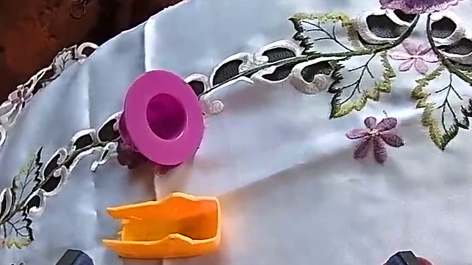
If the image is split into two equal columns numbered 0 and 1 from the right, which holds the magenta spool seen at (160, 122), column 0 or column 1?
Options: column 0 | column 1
column 1

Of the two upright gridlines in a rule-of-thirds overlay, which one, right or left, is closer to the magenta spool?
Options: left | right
left

